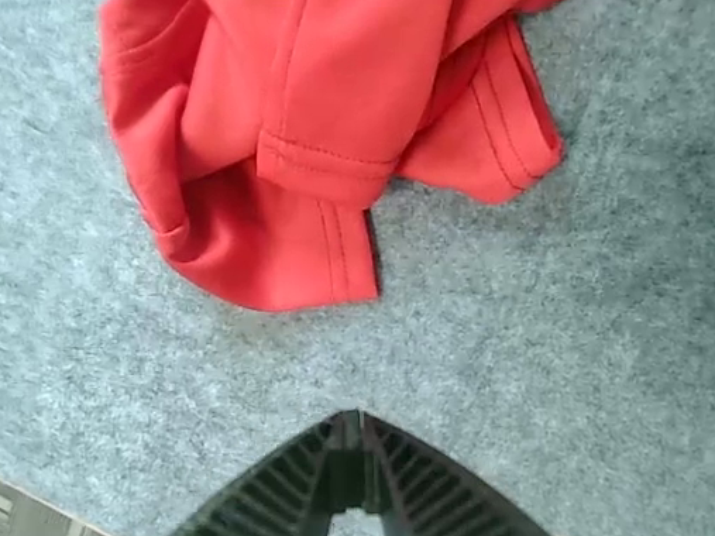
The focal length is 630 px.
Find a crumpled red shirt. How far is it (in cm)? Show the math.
Pixel: (303, 109)
Edges: (116, 146), (561, 146)
Size in the image = 561 − 116 = 445 px
Physical size ≈ 15.1 cm
Depth = focal length × physical size / size in the image = 630 × 15.1 / 445 = 21.4 cm
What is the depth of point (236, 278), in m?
0.242
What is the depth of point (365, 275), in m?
0.250
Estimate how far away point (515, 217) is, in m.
0.242
